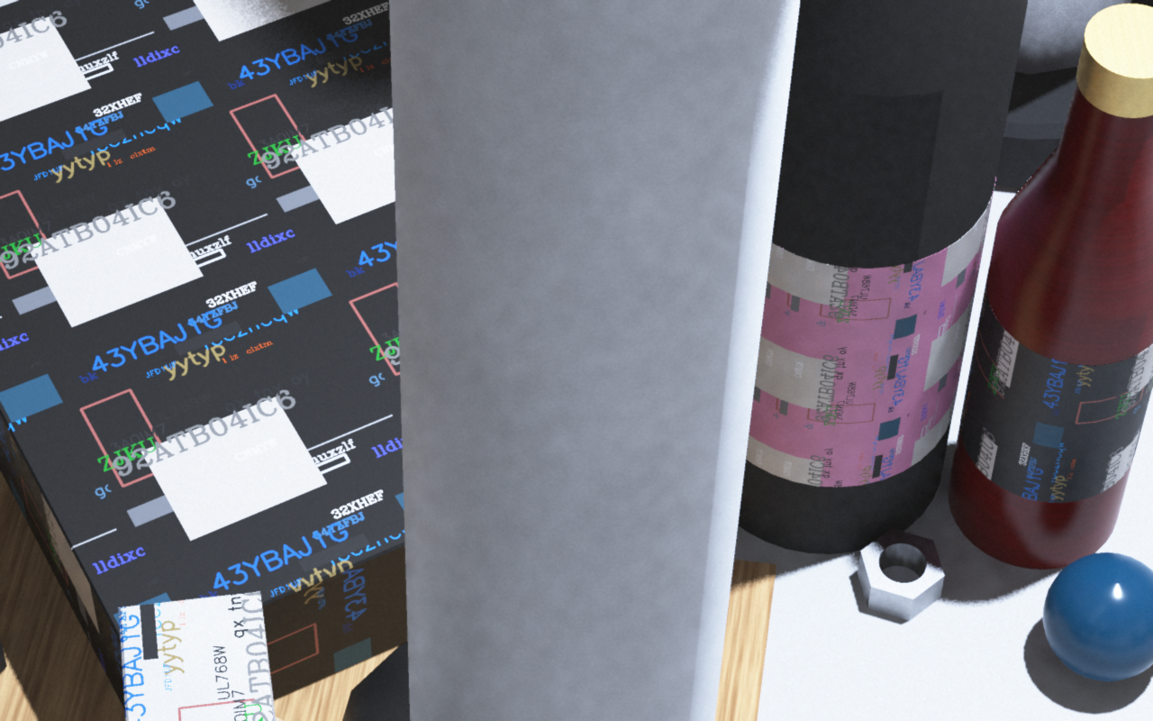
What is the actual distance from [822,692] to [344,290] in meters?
0.213

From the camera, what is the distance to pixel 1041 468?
1.021 meters

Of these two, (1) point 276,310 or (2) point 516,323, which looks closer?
(2) point 516,323

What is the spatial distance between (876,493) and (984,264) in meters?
0.142

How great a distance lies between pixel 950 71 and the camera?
887mm

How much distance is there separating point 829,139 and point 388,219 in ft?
0.742

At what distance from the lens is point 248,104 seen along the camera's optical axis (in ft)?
3.656

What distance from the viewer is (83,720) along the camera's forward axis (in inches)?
40.26

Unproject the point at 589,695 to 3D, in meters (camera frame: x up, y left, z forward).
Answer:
(-0.078, -0.003, 0.719)

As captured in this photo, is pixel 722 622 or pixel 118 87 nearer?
pixel 722 622

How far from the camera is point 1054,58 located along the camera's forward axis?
1.158 meters

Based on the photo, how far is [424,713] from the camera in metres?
0.765

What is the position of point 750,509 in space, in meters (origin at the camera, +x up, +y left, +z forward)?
(-0.051, -0.060, 1.064)

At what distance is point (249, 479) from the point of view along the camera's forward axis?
1013mm

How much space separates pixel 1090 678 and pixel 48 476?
351 millimetres

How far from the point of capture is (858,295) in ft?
3.141

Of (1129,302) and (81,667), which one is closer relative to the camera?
(1129,302)
